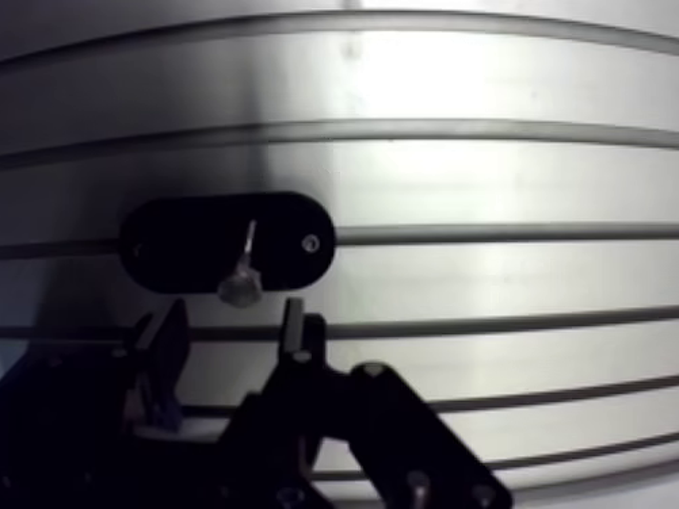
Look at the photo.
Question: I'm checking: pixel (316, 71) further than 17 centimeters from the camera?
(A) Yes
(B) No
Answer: A

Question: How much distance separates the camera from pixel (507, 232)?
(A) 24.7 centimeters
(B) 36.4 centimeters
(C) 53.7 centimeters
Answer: A

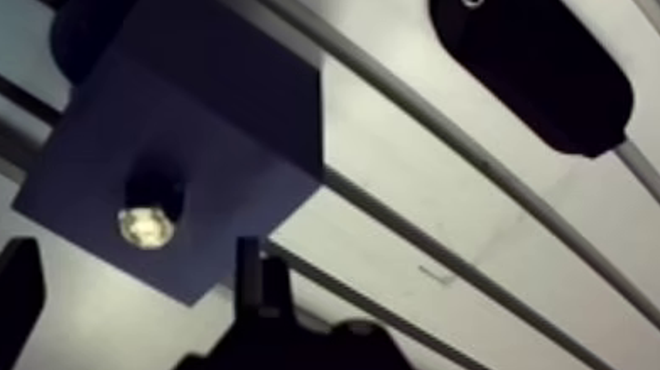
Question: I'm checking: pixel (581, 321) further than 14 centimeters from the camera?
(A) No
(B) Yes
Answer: B

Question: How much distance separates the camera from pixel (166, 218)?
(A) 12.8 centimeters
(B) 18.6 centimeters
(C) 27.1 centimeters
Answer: B

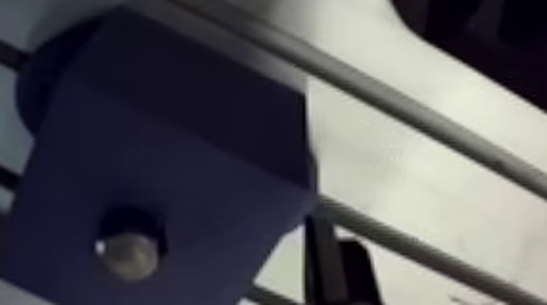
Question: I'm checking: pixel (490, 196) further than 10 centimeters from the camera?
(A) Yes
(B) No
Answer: A

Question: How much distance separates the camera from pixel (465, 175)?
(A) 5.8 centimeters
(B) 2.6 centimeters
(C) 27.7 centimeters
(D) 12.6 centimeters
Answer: C

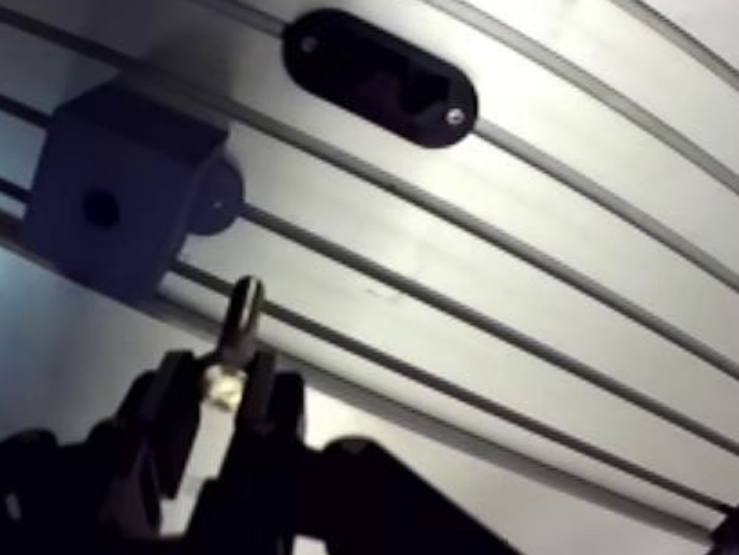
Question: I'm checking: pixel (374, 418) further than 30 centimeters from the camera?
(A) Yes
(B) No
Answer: A

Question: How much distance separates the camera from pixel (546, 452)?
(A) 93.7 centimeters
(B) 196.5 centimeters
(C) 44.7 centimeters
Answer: C

